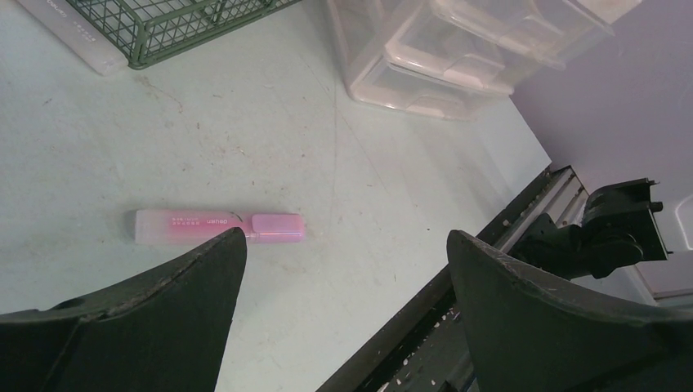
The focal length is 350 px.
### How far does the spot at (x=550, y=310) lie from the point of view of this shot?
7.4 centimetres.

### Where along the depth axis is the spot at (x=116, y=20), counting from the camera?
It's about 27.5 centimetres away.

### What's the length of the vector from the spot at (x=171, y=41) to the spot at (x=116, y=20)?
About 4.0 centimetres.

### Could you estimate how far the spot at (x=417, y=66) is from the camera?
Roughly 36.2 centimetres.

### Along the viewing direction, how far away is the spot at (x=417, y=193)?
About 39.8 centimetres.

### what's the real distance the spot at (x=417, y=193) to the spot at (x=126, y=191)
Around 28.0 centimetres, point to point.

